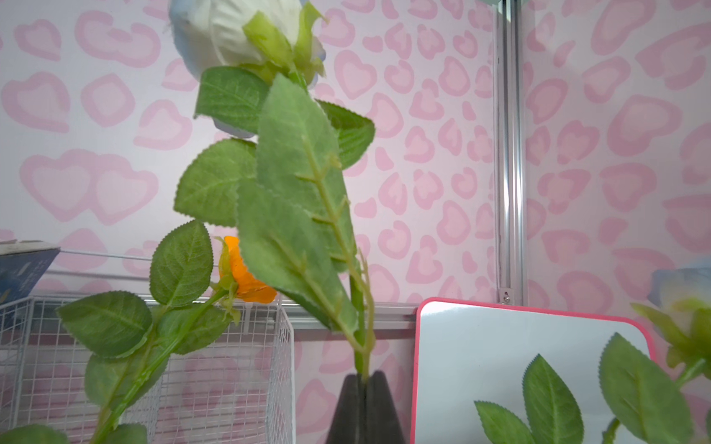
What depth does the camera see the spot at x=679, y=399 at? 14.5 centimeters, roughly.
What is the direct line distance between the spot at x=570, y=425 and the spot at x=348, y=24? The distance is about 53.8 centimeters.
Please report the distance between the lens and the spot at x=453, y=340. Its depth is about 36.9 centimeters.
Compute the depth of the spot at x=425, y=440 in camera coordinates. 33.2 centimeters from the camera.
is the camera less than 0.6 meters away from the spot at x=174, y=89 Yes.
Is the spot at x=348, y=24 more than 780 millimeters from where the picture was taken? No.
